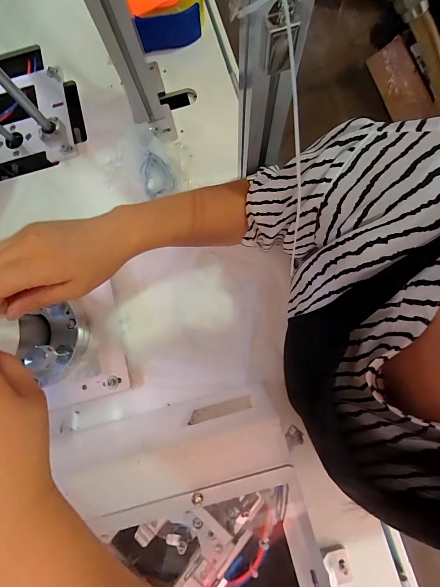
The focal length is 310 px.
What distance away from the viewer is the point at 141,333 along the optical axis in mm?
460

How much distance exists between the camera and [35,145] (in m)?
0.497

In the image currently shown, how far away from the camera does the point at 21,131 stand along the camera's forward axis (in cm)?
49.5

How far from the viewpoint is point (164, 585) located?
1.451 ft

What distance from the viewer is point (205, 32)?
0.505 m

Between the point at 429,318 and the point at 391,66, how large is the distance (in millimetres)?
1578

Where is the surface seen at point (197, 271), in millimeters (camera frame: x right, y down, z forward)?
(-34, -36, 462)

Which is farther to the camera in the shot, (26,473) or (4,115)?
(4,115)

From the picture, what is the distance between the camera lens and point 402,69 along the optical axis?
4.036 feet

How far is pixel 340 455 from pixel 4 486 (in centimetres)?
27.0

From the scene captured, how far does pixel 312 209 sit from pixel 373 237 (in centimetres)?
5.9

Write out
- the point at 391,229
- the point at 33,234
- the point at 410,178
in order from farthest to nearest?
1. the point at 33,234
2. the point at 391,229
3. the point at 410,178

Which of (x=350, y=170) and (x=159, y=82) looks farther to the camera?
(x=159, y=82)

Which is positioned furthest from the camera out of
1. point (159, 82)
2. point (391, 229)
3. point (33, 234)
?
point (159, 82)

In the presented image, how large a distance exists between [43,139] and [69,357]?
1.188 ft

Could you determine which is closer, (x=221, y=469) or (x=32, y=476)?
(x=32, y=476)

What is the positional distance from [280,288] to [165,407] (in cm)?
23.4

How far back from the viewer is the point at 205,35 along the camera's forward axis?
1.659ft

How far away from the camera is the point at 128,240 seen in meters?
0.290

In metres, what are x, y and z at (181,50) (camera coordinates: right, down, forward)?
(-0.069, -0.433, 0.503)

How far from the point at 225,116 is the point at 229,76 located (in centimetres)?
7.2

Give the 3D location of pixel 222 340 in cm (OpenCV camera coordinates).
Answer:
(0.4, 6.6, 45.1)

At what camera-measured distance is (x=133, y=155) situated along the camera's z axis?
18.18 inches
